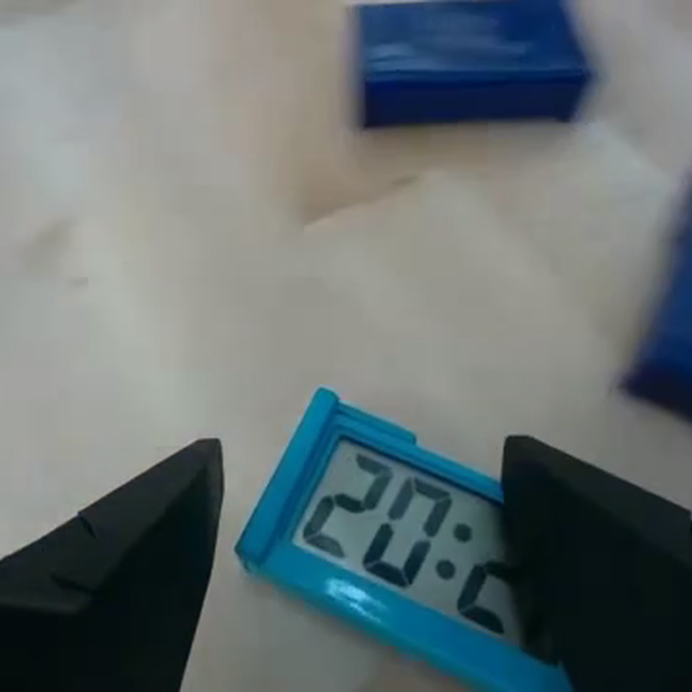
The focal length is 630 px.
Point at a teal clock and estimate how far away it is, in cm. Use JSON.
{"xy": [404, 543], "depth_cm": 9.5}
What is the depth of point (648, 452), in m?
0.116
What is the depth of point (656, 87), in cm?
15.7
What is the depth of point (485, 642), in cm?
8.9
